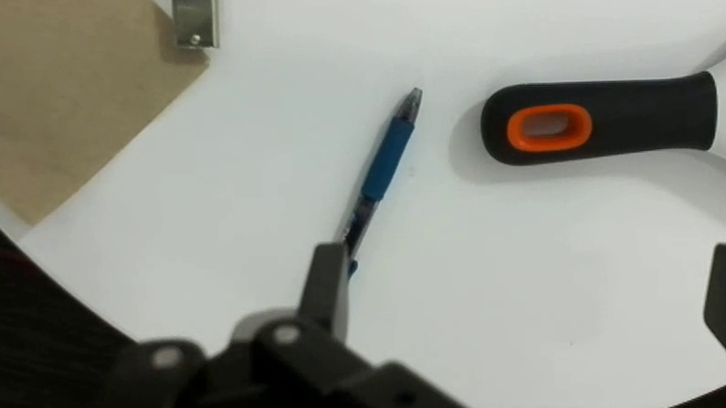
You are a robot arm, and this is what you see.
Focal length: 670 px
How far does the point at (278, 11) lie from the point of view of this shot (millimeters)?
Answer: 293
What distance is there between the point at (699, 143) and the point at (223, 86) (millimeters)?
Answer: 220
If you stretched a string from the point at (499, 48) straight to the point at (278, 11), how long would it be (millimeters)?
Answer: 101
In this picture, how far from the camera is the point at (524, 68) (millimeters)?
Answer: 310
